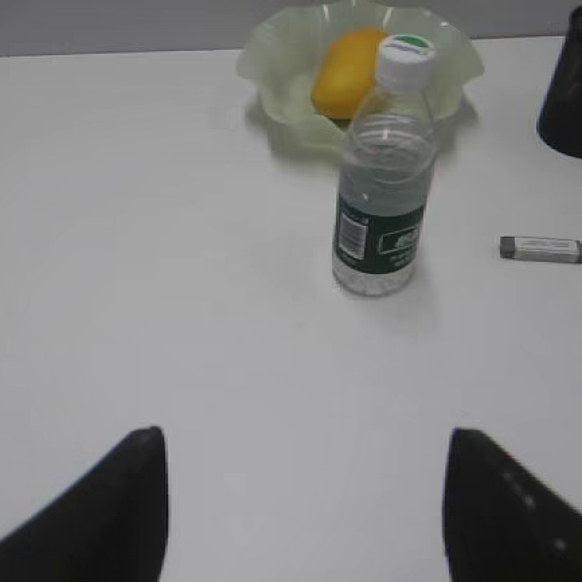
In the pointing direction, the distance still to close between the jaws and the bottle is 28 centimeters.
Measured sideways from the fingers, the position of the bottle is 5 centimeters to the right.
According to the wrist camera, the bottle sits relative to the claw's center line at 2 centimeters up.
